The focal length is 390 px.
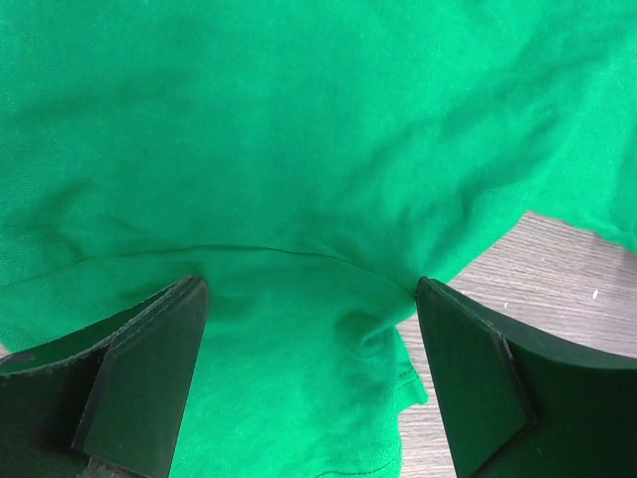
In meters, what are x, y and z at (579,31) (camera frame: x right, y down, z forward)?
(0.131, -0.106, 0.195)

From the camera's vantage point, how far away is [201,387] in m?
0.162

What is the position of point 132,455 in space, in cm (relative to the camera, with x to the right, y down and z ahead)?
(-4.4, 5.0, 9.1)

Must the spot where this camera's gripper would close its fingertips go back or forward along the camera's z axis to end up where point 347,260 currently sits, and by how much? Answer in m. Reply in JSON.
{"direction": "forward", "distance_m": 0.026}

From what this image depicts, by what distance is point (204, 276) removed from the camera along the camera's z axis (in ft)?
0.507

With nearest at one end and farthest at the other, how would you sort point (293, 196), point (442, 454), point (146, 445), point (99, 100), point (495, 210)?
point (146, 445)
point (99, 100)
point (293, 196)
point (495, 210)
point (442, 454)

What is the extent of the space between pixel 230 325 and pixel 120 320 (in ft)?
0.212

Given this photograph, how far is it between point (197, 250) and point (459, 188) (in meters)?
0.125

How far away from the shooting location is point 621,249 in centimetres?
25.6

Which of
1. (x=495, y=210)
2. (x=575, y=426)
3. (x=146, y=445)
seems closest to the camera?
(x=575, y=426)

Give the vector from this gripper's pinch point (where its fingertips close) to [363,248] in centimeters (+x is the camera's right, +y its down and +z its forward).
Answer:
(2.3, -1.5, 2.6)

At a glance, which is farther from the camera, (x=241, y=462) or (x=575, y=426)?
(x=241, y=462)

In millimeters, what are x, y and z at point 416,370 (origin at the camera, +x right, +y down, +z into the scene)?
(52, 69, 207)

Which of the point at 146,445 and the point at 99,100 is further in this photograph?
the point at 99,100

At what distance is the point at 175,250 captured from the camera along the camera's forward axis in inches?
5.88

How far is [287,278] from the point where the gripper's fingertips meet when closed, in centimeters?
2.1

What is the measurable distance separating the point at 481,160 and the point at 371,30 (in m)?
0.081

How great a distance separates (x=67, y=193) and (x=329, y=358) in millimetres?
126

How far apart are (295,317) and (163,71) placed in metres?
0.108

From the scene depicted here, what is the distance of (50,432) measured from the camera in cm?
6.3

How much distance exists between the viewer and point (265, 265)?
6.44 inches

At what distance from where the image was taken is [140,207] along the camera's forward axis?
14.1cm

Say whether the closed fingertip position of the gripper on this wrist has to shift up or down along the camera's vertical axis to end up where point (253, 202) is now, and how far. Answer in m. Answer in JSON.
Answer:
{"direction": "up", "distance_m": 0.034}

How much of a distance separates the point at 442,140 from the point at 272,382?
0.445 ft

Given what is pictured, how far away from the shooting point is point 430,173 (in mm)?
183

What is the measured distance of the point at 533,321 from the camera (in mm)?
236

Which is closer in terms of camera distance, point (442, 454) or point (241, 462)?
point (241, 462)
